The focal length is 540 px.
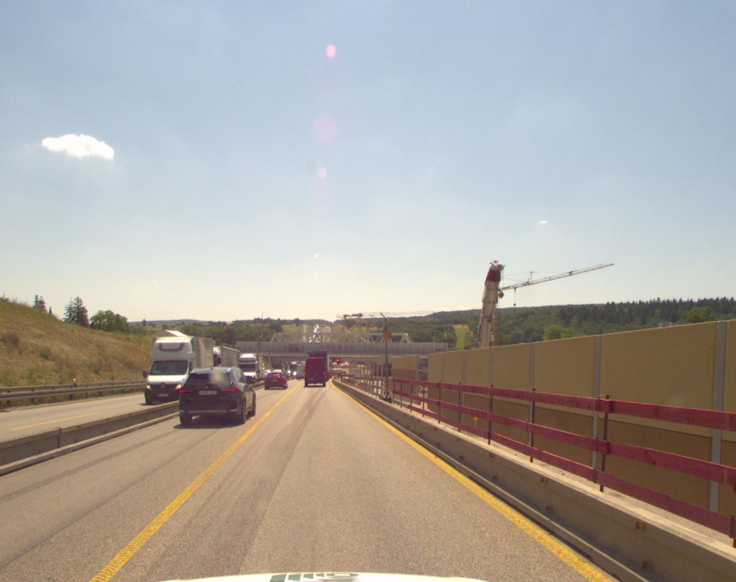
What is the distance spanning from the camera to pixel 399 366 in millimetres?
56191

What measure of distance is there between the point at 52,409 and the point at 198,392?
38.3ft

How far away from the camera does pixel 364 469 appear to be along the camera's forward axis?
25.7ft

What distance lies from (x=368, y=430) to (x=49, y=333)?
4148cm

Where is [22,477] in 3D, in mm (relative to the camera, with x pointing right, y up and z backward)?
(-5076, -2653, -7143)

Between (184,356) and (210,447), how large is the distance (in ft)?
54.8

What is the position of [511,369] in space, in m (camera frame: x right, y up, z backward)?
(6.11, -3.45, -24.45)

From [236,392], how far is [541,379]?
40.9 feet

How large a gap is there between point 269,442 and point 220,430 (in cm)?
283

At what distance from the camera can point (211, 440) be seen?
36.7ft

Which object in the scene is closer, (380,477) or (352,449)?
(380,477)

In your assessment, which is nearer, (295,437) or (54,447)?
(54,447)

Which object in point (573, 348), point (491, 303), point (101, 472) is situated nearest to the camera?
point (101, 472)

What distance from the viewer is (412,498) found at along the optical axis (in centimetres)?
617

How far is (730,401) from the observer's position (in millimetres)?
11960

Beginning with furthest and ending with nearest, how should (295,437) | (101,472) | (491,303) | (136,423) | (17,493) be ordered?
1. (491,303)
2. (136,423)
3. (295,437)
4. (101,472)
5. (17,493)

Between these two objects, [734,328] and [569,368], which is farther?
[569,368]

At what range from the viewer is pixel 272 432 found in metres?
12.6

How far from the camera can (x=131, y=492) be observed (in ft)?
20.3

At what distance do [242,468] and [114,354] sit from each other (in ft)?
164

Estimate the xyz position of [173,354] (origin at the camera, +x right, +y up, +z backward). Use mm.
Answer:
(-9696, -3044, -25701)

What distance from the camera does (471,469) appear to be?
293 inches

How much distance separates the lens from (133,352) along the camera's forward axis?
199 ft
